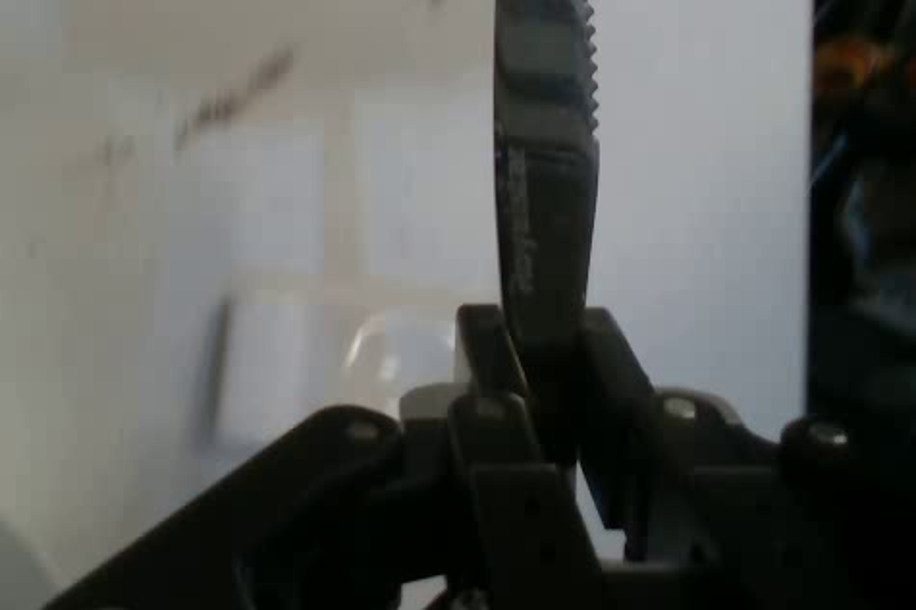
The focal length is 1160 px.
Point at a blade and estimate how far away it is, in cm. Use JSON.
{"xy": [544, 35], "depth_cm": 16.7}
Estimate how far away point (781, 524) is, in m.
0.108
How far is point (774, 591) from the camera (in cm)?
9.8
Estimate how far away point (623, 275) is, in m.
0.358
